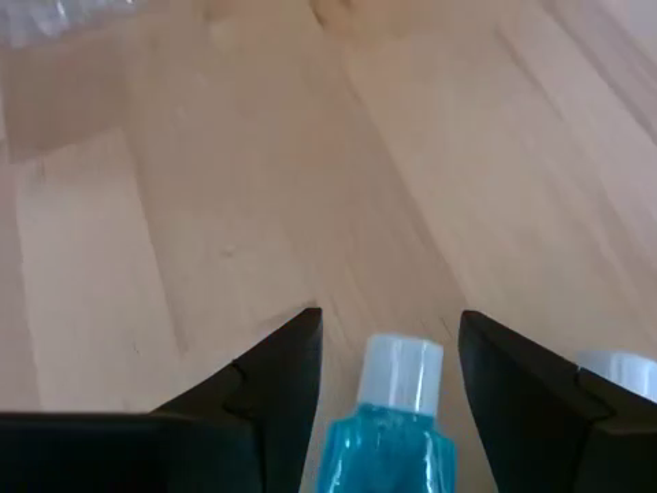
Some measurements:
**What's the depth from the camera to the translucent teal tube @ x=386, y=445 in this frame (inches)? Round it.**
5 in.

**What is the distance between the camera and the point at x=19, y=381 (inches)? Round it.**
6 in.

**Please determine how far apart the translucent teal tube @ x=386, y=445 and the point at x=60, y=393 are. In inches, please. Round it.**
4 in.

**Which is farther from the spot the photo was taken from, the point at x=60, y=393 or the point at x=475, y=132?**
The point at x=475, y=132.

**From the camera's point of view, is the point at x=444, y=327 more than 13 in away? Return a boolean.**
False

